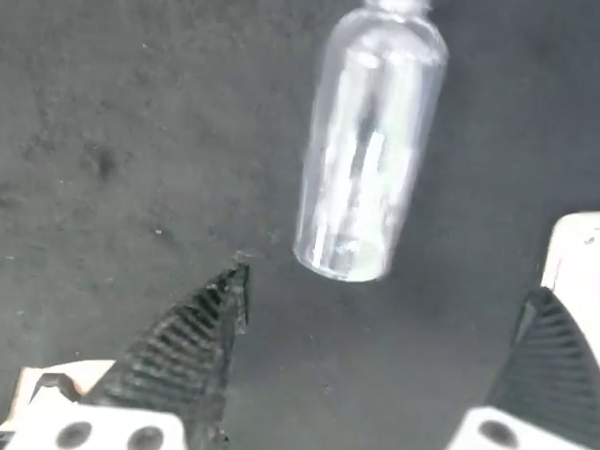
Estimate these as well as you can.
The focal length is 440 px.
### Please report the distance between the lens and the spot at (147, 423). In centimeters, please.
about 7.6 centimeters

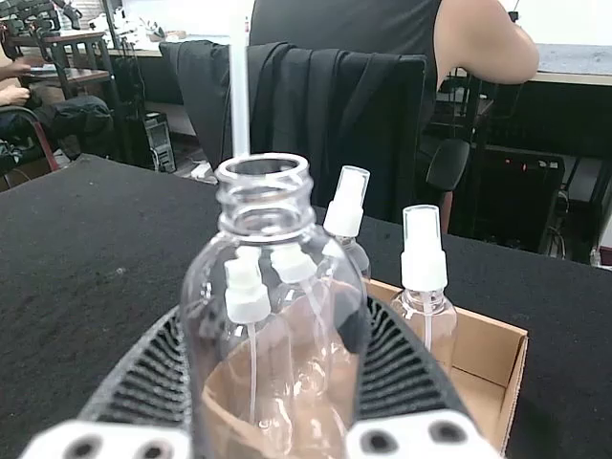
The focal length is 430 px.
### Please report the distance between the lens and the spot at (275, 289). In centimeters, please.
about 10.1 centimeters

